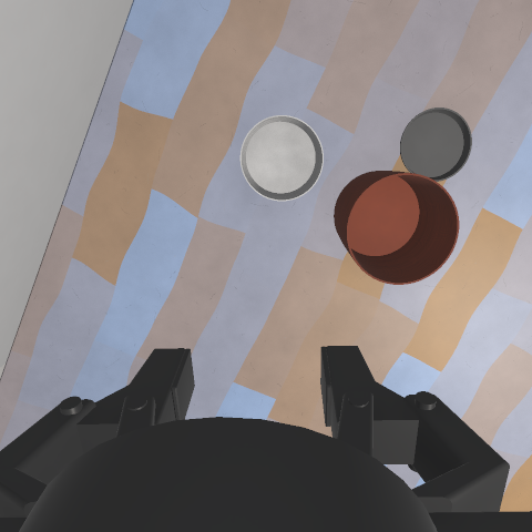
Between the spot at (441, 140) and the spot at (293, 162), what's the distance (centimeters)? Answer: ~16.7cm
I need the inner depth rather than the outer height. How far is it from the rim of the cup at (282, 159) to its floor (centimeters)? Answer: ~6.5cm
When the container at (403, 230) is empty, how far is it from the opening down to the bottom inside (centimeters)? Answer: ~10.3cm
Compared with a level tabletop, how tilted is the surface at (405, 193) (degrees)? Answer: ~1°
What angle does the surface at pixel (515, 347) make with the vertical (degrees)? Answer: ~90°
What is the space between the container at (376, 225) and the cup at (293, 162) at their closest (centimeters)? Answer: ~3.6cm
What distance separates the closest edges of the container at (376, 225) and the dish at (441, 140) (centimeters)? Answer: ~0.6cm
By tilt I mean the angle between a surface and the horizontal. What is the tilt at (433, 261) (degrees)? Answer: ~89°
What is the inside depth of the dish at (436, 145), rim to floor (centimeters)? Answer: ~1.1cm
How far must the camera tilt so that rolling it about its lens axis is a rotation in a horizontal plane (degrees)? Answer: ~15°
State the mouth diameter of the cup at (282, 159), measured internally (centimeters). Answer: ~7.9cm
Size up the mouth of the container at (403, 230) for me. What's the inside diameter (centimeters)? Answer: ~10.2cm
